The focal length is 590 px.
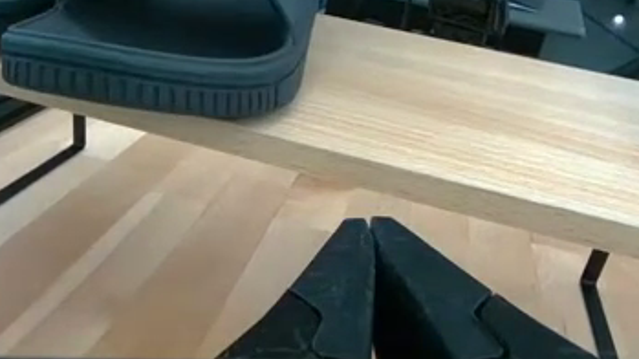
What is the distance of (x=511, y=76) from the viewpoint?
33.0cm

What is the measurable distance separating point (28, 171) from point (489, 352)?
1.580 ft

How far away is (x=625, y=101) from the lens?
321 mm

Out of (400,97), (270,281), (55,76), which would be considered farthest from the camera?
(270,281)

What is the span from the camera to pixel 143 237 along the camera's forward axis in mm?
414

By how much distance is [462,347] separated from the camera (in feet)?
0.209

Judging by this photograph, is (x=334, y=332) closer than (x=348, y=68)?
Yes

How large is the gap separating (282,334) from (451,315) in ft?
0.066

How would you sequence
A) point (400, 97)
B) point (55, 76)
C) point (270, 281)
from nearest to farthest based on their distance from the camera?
point (55, 76)
point (400, 97)
point (270, 281)

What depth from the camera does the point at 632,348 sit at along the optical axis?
0.389 metres

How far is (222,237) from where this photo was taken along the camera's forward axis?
43.1 cm

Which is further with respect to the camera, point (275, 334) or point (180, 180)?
point (180, 180)

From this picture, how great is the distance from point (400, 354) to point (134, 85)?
5.63 inches

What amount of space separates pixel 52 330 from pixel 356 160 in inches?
8.37

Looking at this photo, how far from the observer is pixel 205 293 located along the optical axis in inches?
14.56

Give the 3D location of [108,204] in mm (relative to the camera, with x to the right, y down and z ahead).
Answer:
(-161, 19, 448)

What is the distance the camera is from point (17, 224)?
403 mm

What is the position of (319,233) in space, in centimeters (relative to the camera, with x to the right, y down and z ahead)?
(0.0, 4.1, 45.9)

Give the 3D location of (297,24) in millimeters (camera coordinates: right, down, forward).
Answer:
(-8, -58, 218)

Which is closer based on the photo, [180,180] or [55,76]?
[55,76]

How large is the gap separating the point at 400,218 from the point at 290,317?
44.0cm

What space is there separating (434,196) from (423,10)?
2.918 ft

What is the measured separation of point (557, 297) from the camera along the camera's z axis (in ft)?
1.416
